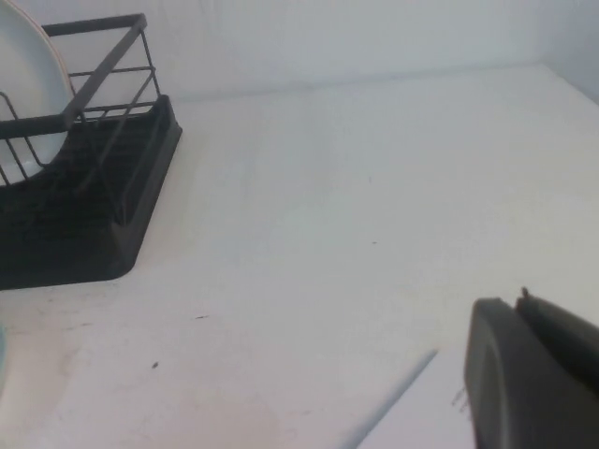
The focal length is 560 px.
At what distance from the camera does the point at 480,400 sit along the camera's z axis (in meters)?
0.109

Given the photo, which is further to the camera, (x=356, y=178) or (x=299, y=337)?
(x=356, y=178)

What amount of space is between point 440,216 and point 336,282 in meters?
0.114

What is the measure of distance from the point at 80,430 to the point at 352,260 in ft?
0.686

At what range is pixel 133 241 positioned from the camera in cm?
44.4

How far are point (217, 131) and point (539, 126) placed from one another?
1.132 ft

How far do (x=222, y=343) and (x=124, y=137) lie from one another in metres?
0.309

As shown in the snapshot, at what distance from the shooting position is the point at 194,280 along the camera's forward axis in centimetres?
41.5

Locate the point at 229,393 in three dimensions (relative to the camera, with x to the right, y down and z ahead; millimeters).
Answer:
(-35, 92, 319)

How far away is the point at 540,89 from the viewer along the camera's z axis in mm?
653

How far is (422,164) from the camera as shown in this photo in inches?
20.89

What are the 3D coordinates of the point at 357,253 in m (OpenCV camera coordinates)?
(0.049, 0.017, 0.421)

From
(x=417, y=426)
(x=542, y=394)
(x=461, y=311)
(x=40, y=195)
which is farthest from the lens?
(x=40, y=195)

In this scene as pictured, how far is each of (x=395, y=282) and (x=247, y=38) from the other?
435 millimetres

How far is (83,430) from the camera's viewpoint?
0.308 meters

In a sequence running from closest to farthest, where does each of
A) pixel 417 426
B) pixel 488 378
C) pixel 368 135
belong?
pixel 488 378 → pixel 417 426 → pixel 368 135

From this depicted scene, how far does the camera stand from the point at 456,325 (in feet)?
1.134

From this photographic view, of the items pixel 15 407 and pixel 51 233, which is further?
pixel 51 233

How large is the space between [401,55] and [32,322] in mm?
540

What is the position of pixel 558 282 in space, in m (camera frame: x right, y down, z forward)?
(0.173, 0.033, 0.370)

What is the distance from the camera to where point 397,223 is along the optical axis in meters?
0.450

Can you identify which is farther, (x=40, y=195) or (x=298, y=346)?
(x=40, y=195)

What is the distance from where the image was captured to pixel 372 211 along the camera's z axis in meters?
0.469
